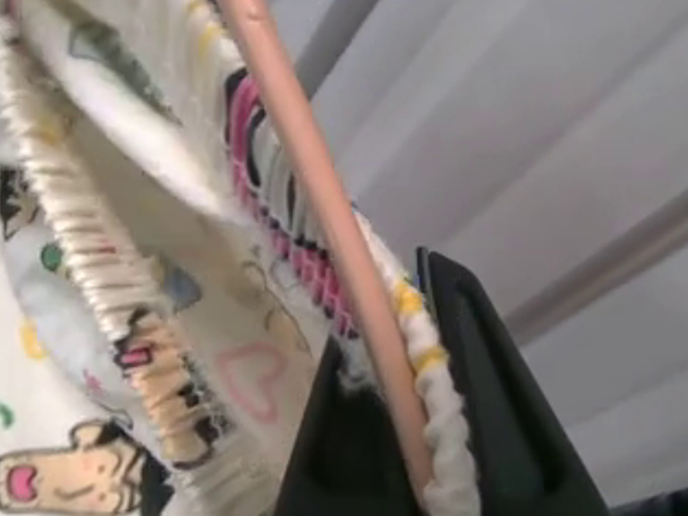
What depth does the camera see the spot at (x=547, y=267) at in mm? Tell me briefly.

Looks like 1011 mm.

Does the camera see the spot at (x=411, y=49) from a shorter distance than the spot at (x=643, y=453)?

no

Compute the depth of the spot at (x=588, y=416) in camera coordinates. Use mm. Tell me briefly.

Somewhere near 1005 mm.

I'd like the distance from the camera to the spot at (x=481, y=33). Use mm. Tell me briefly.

982 mm.

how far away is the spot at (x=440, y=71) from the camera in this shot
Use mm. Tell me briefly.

That's 1051 mm.

